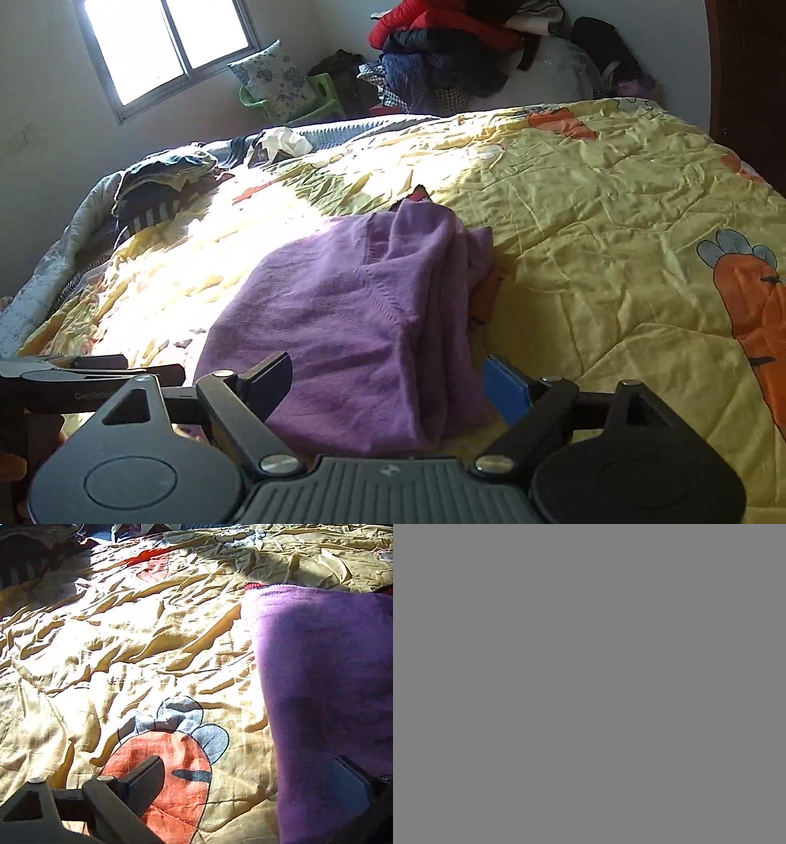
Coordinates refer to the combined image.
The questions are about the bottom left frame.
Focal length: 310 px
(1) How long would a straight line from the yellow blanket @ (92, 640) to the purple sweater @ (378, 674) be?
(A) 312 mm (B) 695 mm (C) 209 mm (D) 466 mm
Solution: A
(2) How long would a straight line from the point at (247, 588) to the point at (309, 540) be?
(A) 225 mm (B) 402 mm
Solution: A
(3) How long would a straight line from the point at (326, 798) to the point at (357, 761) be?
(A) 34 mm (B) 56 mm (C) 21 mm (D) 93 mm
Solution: A
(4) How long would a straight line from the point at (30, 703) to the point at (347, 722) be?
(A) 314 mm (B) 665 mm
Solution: A
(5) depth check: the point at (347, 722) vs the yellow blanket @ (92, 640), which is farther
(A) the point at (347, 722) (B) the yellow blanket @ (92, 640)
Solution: B
